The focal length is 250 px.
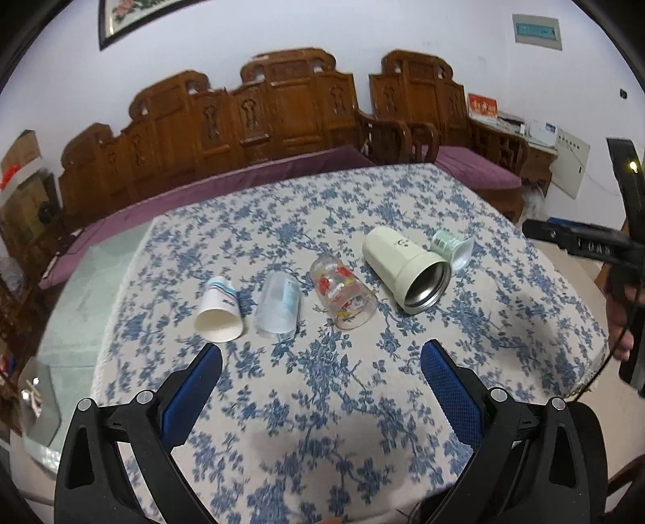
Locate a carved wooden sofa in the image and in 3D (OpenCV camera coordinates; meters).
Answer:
(258, 121), at (-0.349, -0.833, 1.136)

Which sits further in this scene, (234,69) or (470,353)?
(234,69)

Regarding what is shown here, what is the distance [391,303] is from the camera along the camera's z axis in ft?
1.208

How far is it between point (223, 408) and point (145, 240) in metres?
0.578

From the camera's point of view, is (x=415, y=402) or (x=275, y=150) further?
(x=275, y=150)

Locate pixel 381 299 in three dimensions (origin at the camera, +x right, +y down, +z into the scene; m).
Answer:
(0.092, 0.039, 0.377)

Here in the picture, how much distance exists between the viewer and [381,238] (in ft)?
1.228

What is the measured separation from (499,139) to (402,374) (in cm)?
152.7

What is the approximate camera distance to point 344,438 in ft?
0.778

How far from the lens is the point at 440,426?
0.749 feet

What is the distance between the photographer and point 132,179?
3.647 ft

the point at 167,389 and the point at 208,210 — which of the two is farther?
the point at 208,210

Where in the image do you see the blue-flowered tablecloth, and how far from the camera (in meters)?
(323, 403), 0.270 meters

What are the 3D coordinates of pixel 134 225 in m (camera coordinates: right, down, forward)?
(-0.917, -0.237, 0.939)

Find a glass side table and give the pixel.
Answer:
(61, 315)

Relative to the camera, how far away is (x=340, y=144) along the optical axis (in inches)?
50.10

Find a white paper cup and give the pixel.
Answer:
[220, 310]

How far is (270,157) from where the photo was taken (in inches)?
49.06

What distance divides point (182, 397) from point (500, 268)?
52.0 centimetres

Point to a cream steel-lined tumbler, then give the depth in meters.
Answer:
(405, 268), 0.313 meters

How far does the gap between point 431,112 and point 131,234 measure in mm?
1721

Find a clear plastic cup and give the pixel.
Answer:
(278, 304)

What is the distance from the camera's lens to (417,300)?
1.181 ft
